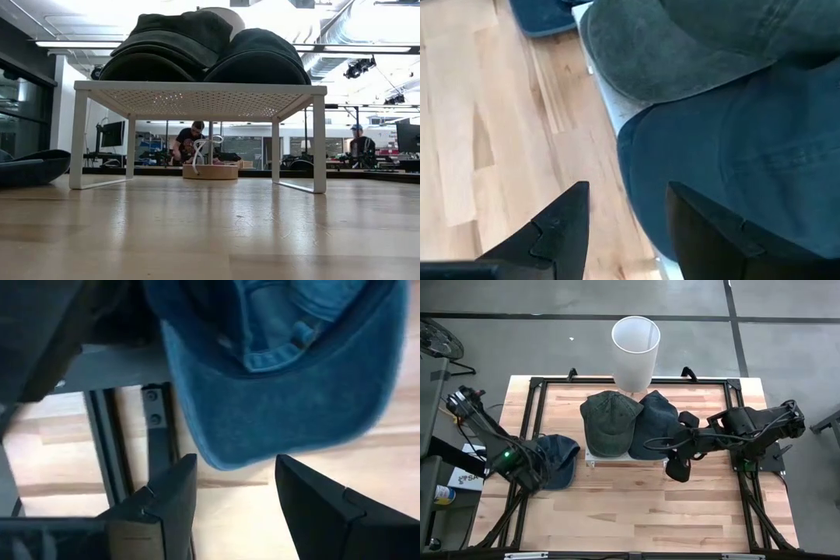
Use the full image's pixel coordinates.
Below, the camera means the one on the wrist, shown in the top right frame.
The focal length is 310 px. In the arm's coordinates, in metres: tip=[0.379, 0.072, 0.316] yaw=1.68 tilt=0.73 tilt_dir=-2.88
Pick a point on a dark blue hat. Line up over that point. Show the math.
Dark blue hat: pixel (787, 140)
Spot straight below the gripper: (640, 229)
Offset right in the picture ≈ 0.092 m
Offset up in the picture ≈ 0.045 m
Picture right, in the arm's axes = (cos(yaw), sin(yaw)) = (cos(1.68), sin(1.68)) = (-0.109, 0.994)
Picture up, in the arm's axes = (-sin(yaw), cos(yaw)) = (-0.994, -0.109)
Move = offset right × picture right + offset up × picture up = 0.092 × (-0.109, 0.994) + 0.045 × (-0.994, -0.109) = (-0.055, 0.087) m
Goal = tip + move = (0.379, 0.072) + (-0.055, 0.087) = (0.324, 0.159) m
Length of the move = √((-0.055)² + 0.087²) = 0.103 m
Already lined up (within 0.02 m)? 0.103 ≥ 0.02, so no
